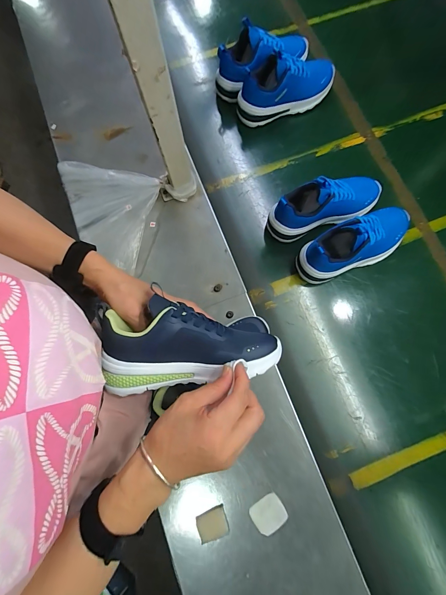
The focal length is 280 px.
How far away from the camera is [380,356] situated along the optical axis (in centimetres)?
52.5

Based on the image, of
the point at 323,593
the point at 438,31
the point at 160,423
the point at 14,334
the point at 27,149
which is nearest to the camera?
the point at 14,334

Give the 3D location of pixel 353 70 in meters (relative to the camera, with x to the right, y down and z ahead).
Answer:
(0.392, -0.680, 0.840)

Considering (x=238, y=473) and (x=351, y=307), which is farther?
(x=351, y=307)

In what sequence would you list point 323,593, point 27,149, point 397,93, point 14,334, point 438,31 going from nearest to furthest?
1. point 14,334
2. point 323,593
3. point 438,31
4. point 397,93
5. point 27,149

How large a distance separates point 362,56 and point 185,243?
31.23 inches

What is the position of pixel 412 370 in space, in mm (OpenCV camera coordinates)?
(353, 136, 520)

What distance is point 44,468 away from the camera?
20.0 cm

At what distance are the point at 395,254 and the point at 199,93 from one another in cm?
60.3

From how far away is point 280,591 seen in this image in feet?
1.407

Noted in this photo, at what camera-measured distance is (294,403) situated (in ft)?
1.620

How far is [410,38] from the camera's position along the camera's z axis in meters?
0.779

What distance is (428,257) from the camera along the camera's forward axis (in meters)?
0.568

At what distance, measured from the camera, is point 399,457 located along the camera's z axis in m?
0.476

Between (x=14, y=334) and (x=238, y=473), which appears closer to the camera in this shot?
(x=14, y=334)

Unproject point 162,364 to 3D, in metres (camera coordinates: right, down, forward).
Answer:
(-0.072, 0.079, 0.332)

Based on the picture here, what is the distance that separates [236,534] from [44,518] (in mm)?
362

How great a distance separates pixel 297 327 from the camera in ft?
1.754

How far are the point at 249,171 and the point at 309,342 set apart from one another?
1.296 feet

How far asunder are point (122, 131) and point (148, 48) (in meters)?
0.345

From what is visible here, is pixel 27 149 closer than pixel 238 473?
No

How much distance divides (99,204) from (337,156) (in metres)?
0.532

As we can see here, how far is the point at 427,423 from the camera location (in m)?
0.493
